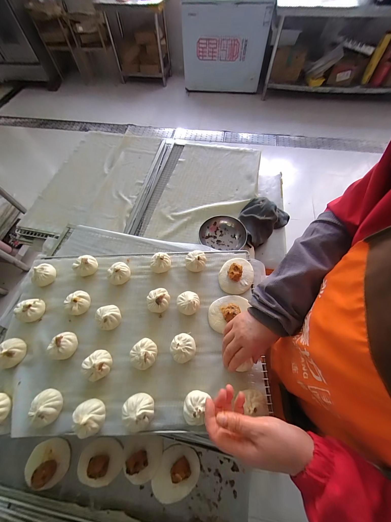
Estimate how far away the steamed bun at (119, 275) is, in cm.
50.4
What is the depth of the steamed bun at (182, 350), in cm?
42.2
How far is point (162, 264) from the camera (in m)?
0.493
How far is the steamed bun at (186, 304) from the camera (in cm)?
46.5
